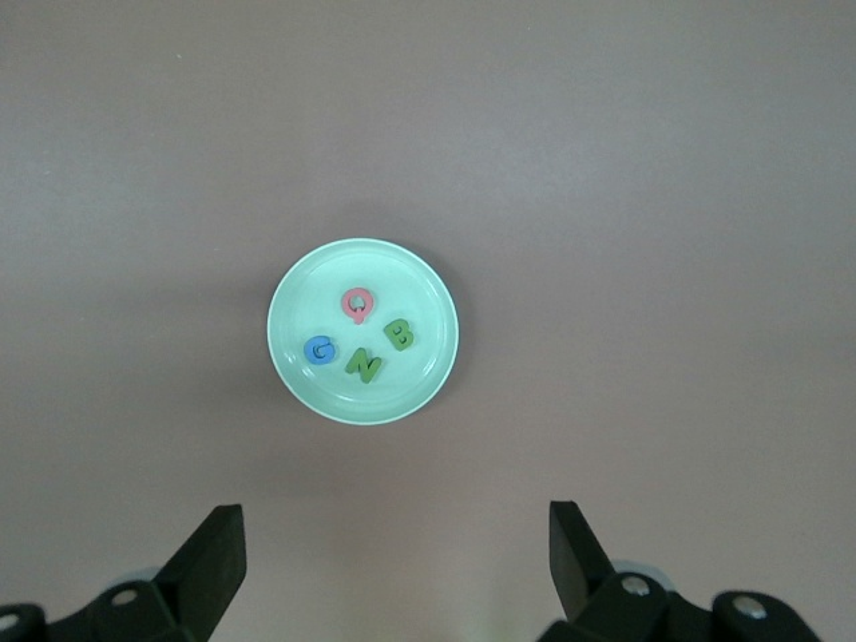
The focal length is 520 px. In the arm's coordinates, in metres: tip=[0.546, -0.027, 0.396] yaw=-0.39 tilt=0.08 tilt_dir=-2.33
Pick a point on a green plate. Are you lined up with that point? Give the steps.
Green plate: at (367, 355)
Going straight down, the gripper lands at: (428, 308)
Error right in the image ~ -0.067 m
Error up in the image ~ -0.051 m
Image right, in the arm's axes = (cos(yaw), sin(yaw)) = (cos(-0.39), sin(-0.39)) = (0.925, -0.380)
Image up, in the arm's axes = (-sin(yaw), cos(yaw)) = (0.380, 0.925)
Move = error right * image right + error up * image up = -0.067 * (0.925, -0.380) + (-0.051) * (0.380, 0.925) = (-0.081, -0.022) m
Goal = tip + move = (0.546, -0.027) + (-0.081, -0.022) = (0.465, -0.049) m
Length of the move = sqrt((-0.081)**2 + (-0.022)**2) = 0.084 m
Lined up (within 0.02 m)? 0.084 >= 0.02, so no
